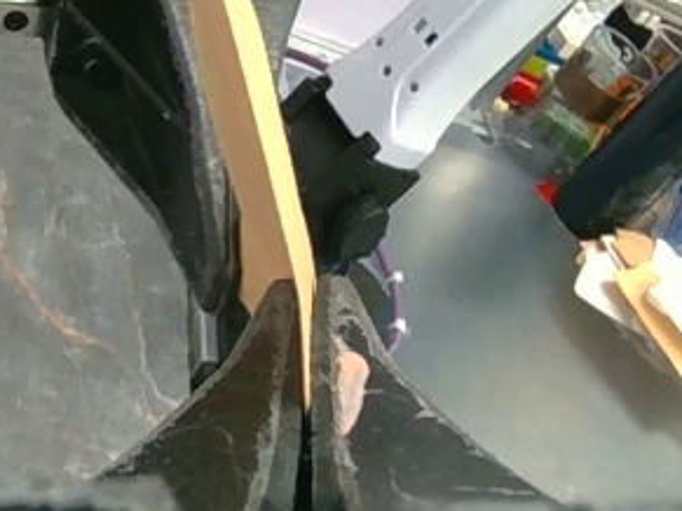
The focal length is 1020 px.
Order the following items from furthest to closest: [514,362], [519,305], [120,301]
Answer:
[519,305] > [514,362] > [120,301]

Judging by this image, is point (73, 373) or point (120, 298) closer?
point (73, 373)

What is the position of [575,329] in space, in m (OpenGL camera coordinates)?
(0.186, -0.057, -0.819)

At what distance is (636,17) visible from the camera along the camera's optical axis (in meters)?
1.41

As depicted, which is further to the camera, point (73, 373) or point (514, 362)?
point (514, 362)

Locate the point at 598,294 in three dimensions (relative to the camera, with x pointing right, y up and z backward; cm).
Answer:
(20.8, -3.0, -83.2)

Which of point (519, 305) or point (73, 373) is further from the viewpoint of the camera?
point (519, 305)

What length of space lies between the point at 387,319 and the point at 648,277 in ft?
0.90

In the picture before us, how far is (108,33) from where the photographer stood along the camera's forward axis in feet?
0.74

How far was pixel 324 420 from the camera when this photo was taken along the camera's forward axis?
9.2 centimetres

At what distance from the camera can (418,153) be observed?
557 mm

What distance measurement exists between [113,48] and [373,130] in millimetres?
321

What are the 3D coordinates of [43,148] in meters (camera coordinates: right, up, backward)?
(-0.191, 0.068, -0.640)

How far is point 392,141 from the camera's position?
53.9 centimetres

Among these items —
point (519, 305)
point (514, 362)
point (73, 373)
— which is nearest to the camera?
point (73, 373)

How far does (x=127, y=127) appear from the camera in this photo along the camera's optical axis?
9.00 inches

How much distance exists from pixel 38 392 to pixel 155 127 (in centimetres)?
34.3

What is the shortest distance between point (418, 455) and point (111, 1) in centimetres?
16.8

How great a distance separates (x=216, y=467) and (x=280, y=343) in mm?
33

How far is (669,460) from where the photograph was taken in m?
0.77

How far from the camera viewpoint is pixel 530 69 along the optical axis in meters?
1.01

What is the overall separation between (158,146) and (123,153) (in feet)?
0.04

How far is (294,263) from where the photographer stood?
0.14 metres
